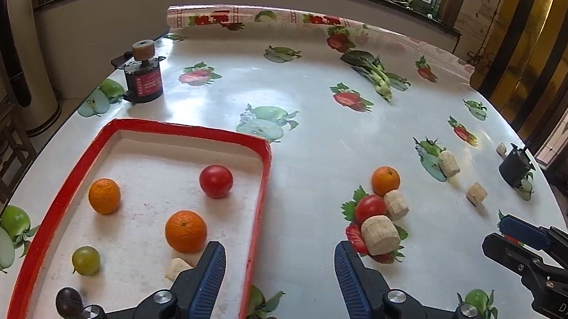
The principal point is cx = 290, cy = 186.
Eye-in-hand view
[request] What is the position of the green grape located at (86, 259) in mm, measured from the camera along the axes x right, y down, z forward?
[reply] (-164, 68, 167)
